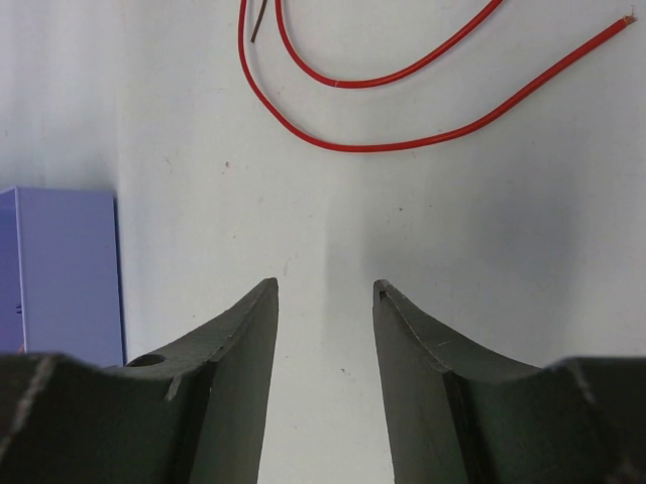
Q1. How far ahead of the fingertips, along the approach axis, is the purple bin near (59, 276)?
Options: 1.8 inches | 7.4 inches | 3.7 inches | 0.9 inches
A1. 3.7 inches

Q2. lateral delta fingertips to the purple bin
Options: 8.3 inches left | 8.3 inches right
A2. 8.3 inches left

